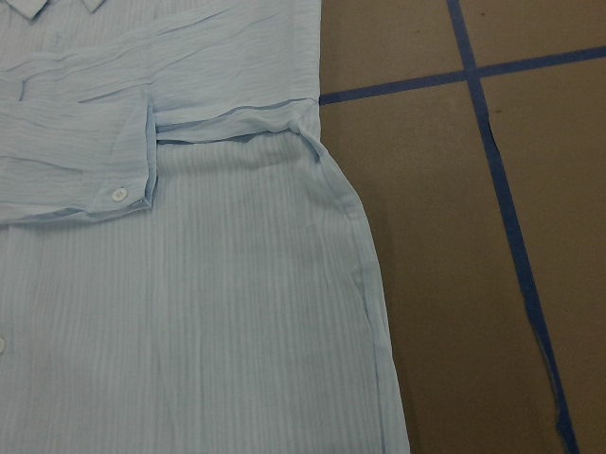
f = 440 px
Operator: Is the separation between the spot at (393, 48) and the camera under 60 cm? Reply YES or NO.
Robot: YES
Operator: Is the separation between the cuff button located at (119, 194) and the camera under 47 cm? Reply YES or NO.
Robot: YES
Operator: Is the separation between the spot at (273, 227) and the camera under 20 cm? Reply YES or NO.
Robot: NO
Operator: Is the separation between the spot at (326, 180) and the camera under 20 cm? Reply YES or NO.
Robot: NO
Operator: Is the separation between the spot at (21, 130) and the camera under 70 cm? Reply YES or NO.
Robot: YES
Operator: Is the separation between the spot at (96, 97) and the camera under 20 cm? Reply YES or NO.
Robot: NO
